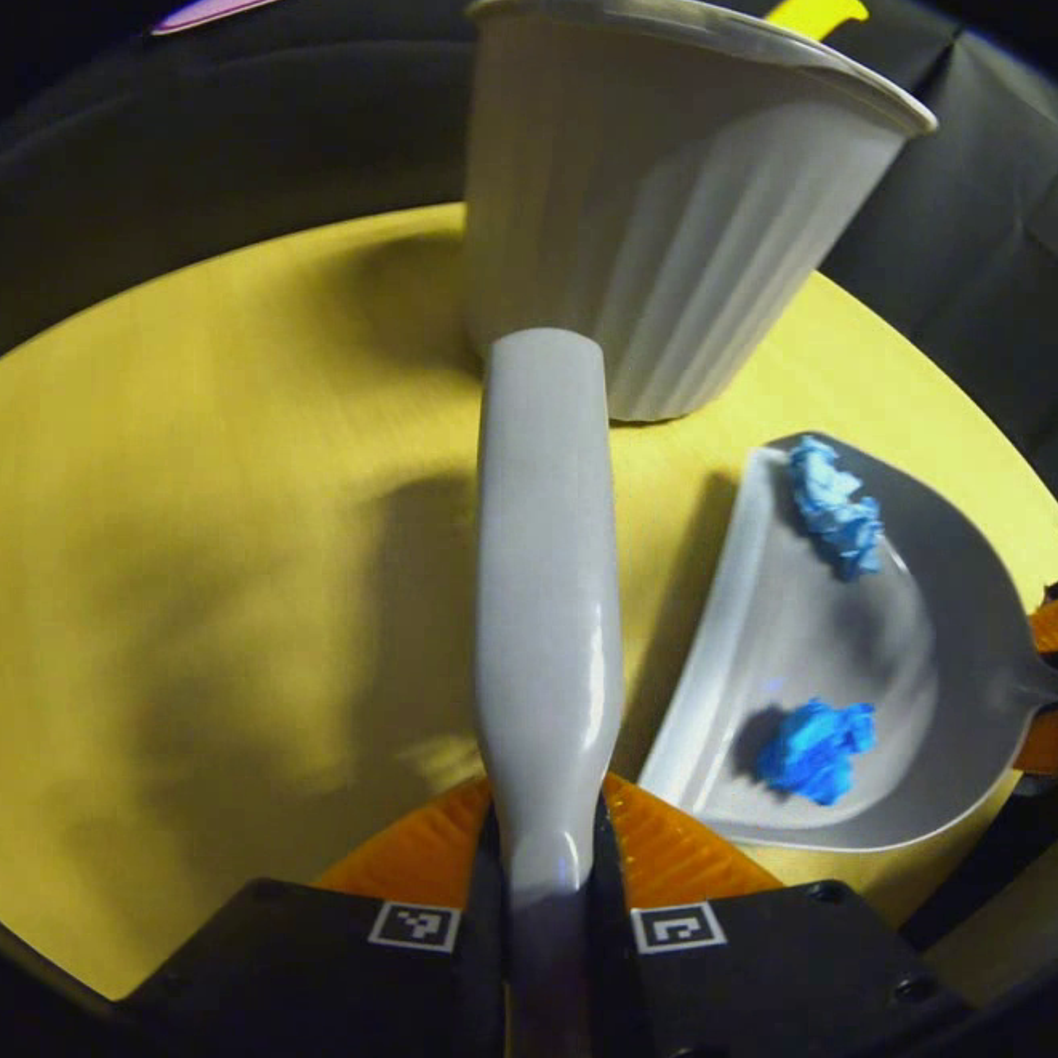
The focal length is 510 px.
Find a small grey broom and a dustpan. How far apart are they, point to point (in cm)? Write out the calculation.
Small grey broom: at (546, 570), depth ~ 11.6 cm
Dustpan: at (921, 666), depth ~ 22.0 cm
Gap in the image plane ~ 21.5 cm
Depth gap = 22.0 - 11.6 = 10.4 cm
Straight-line distance = sqrt(gap in the image plane**2 + depth gap**2) = sqrt(21.5**2 + 10.4**2) = 23.9 cm
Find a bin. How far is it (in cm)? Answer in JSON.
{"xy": [665, 199], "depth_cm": 14.7}
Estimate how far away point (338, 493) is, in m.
0.231
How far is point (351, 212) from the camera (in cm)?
34.0
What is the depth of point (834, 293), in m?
0.415
